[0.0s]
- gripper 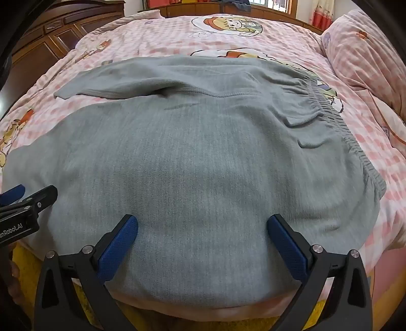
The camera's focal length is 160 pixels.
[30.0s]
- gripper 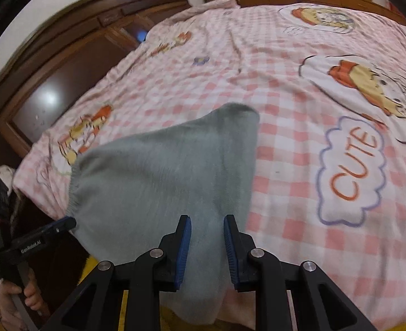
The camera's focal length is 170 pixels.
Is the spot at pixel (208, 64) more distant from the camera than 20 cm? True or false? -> True.
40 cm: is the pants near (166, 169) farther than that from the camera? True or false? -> False.
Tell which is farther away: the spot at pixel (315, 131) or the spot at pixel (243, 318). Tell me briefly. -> The spot at pixel (315, 131).
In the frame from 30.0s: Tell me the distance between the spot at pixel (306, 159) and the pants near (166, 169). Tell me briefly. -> About 13.6 cm apart.
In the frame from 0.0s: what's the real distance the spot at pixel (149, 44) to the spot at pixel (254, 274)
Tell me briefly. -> Around 59.0 cm, point to point.
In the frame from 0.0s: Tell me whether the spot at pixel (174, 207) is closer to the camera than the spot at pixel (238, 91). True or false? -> True.
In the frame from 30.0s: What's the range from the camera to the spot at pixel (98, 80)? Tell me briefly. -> Estimated at 60.2 cm.
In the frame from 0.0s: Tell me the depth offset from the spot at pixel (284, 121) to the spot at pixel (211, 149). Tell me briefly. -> That's about -2.2 cm.
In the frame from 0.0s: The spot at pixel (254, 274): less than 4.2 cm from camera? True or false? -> False.
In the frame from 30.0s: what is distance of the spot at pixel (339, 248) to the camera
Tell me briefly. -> It's 8.6 cm away.
